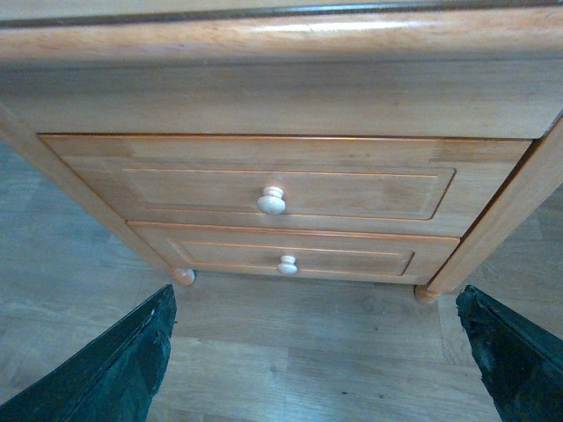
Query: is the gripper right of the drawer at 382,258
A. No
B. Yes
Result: A
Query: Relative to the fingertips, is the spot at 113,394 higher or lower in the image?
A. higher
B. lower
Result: B
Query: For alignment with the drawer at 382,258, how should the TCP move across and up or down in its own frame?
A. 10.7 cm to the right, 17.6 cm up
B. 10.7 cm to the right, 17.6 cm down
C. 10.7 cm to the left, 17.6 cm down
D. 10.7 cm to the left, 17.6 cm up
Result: B
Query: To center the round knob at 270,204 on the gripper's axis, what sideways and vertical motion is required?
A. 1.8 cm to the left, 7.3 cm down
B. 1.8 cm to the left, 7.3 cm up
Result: A
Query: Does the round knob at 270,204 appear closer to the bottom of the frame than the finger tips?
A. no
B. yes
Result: A
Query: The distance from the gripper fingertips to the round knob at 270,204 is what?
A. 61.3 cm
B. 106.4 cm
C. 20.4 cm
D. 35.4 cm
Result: C
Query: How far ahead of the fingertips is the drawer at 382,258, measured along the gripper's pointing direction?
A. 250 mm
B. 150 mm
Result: A
